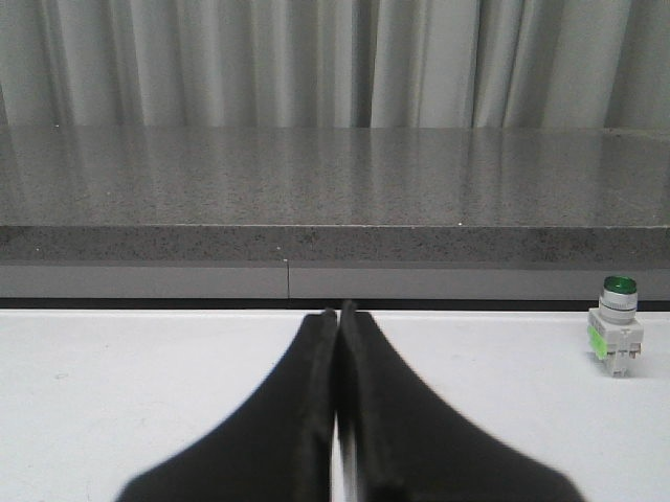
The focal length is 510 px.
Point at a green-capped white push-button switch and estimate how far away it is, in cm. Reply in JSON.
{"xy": [618, 338], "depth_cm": 42.2}
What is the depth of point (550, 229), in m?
0.51
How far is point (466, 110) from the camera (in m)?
1.09
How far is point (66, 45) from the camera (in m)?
1.05
